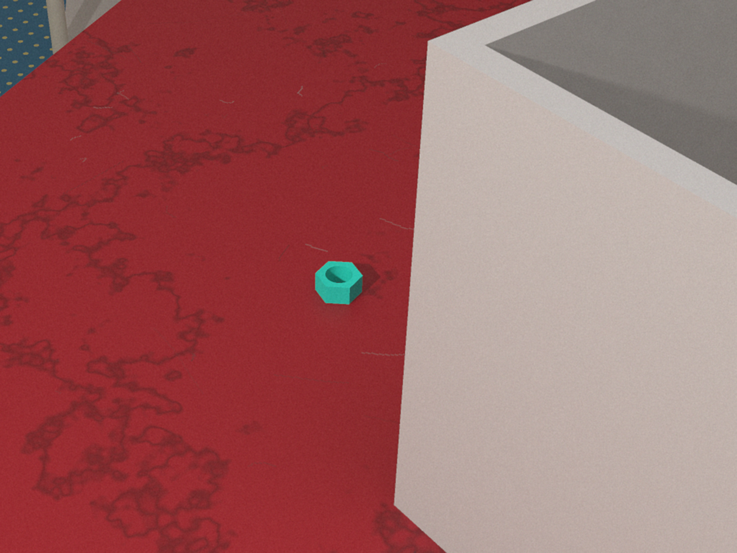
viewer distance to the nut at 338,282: 0.51 metres
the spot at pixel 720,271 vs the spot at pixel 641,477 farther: the spot at pixel 641,477
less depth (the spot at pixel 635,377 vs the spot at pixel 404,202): the spot at pixel 635,377
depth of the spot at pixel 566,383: 0.32 metres
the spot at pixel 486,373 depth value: 0.35 metres
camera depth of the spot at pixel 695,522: 0.30 metres
